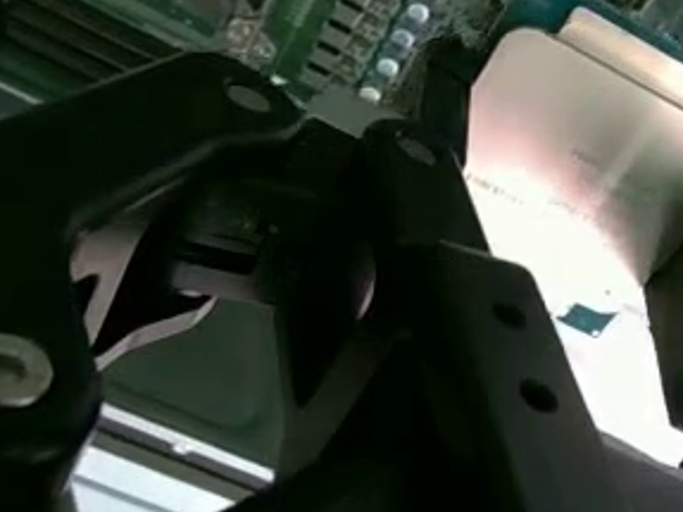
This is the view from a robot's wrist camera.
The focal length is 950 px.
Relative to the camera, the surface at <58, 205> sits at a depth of 8.9 cm.
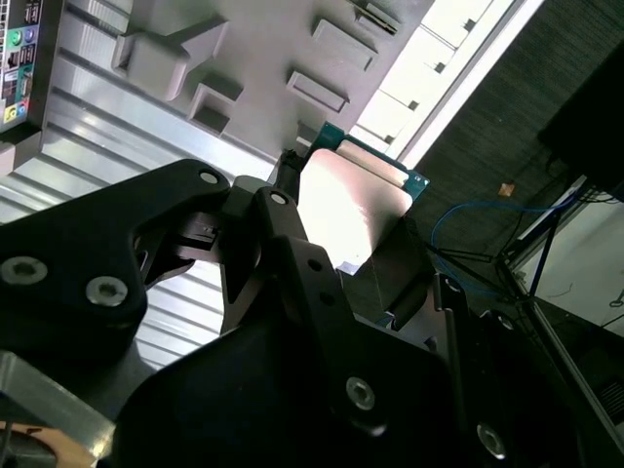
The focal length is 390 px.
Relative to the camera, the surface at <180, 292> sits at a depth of 48.2 cm.
